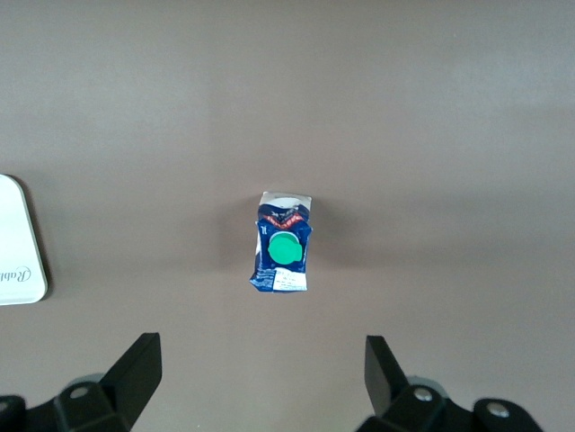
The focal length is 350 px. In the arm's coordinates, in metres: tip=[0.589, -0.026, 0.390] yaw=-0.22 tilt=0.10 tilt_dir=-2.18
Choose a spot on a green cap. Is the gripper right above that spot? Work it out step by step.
Green cap: at (284, 249)
Spot straight below the gripper: (284, 237)
Offset right in the image: about 0.000 m
Offset up in the image: about -0.012 m
Image right, in the arm's axes = (cos(yaw), sin(yaw)) = (cos(-0.22), sin(-0.22)) = (0.976, -0.218)
Image up, in the arm's axes = (-sin(yaw), cos(yaw)) = (0.218, 0.976)
Move = offset right * image right + offset up * image up = 0.000 * (0.976, -0.218) + (-0.012) * (0.218, 0.976) = (-0.003, -0.012) m
Target = tip + move = (0.589, -0.026) + (-0.003, -0.012) = (0.586, -0.038) m
Distance to move = sqrt((-0.003)^2 + (-0.012)^2) = 0.012 m
Lined up (within 0.02 m)? 0.012 < 0.02, so yes
